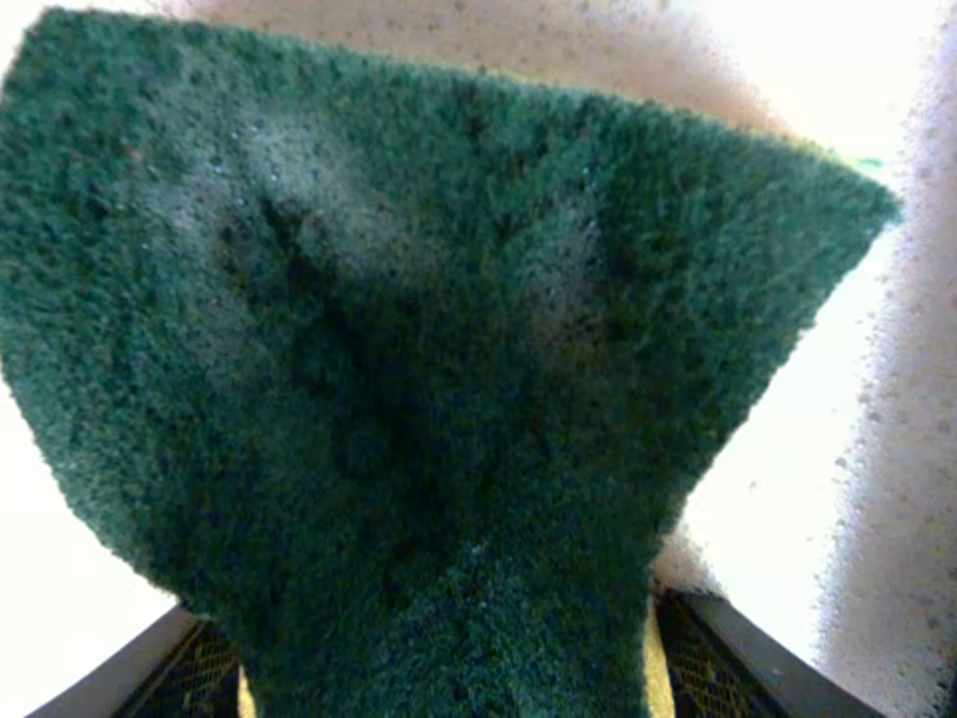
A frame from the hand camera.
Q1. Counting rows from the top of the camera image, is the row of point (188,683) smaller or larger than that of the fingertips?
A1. larger

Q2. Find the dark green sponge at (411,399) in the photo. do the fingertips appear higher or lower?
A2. lower

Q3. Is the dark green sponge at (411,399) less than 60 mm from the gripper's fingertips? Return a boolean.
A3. true

